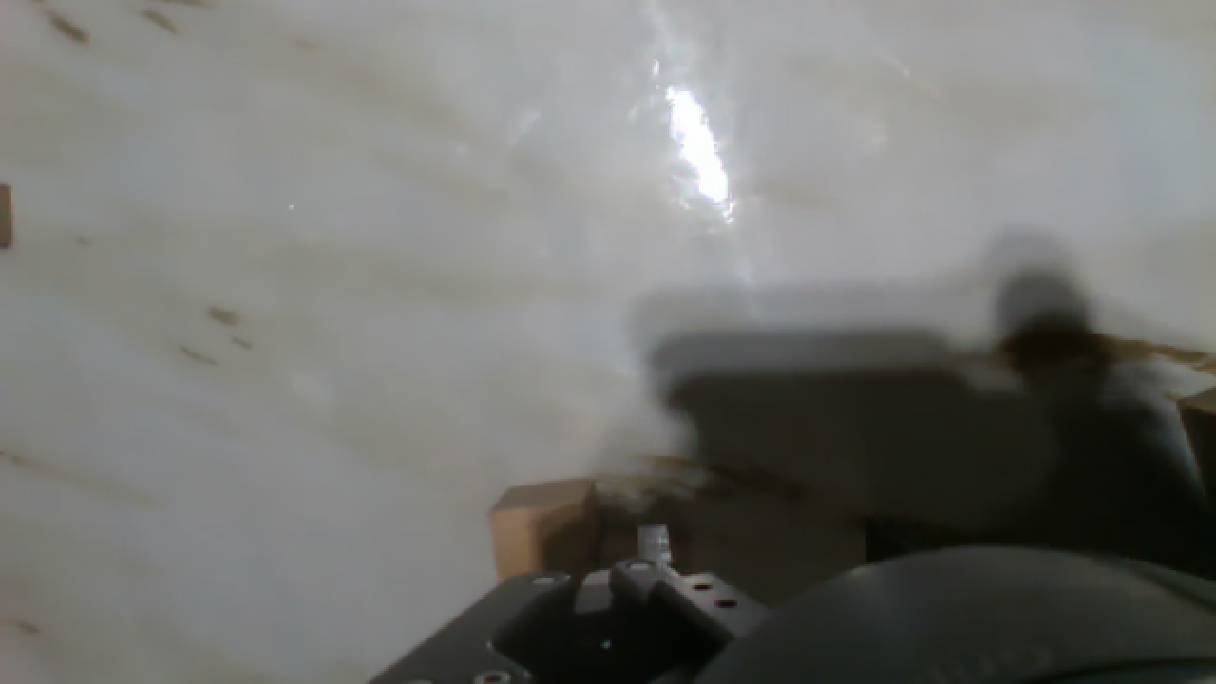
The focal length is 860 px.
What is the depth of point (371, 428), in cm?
29.5
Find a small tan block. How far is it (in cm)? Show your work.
Position in the image: (542, 515)
Edges: (493, 531), (597, 526)
Size in pixels = √((597 − 493)² + (531 − 526)²) = 104 px
Real size ≈ 3.3 cm
Depth = focal length × real size / size in pixels = 860 × 3.3 / 104 = 27.3 cm
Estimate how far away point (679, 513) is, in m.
0.292
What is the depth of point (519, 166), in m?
0.283
